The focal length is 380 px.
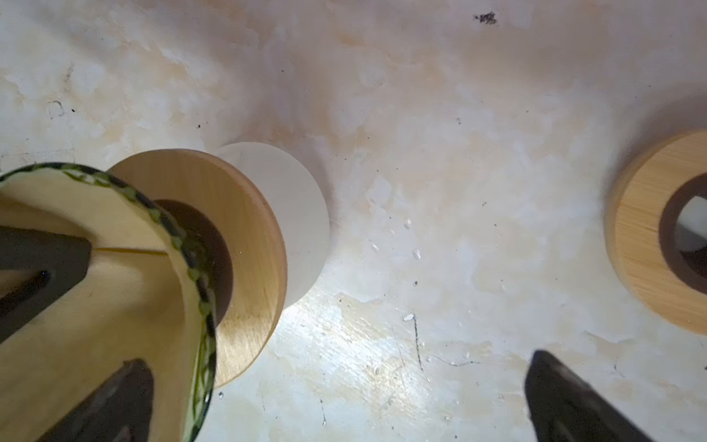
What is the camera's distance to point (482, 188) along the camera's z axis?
23.8 cm

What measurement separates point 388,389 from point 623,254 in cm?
15.9

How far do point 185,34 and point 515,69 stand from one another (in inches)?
8.49

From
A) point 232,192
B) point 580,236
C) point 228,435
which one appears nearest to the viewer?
point 232,192

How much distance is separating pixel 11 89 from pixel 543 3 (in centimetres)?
37.4

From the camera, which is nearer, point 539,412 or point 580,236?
point 539,412

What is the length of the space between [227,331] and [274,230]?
46mm

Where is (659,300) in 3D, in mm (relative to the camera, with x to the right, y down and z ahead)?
(158, 36, 213)

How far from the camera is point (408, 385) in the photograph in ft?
0.881

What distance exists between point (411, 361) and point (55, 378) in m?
0.193

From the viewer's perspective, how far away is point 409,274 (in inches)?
10.00

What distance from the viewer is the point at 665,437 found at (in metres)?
0.254

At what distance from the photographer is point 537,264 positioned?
0.243 meters

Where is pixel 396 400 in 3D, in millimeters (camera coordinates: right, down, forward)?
(27, 107, 271)

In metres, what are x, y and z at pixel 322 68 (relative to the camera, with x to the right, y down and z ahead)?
(-0.020, -0.093, 0.235)

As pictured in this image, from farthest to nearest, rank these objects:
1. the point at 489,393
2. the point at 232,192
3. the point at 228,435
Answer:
the point at 228,435 → the point at 489,393 → the point at 232,192

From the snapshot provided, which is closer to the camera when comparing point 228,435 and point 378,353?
point 378,353

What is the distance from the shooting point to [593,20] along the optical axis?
0.211 m

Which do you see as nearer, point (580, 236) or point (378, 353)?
point (580, 236)

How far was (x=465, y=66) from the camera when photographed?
225 millimetres

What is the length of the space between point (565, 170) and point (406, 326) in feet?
0.436

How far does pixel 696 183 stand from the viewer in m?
0.199

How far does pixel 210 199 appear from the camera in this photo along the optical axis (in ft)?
0.514
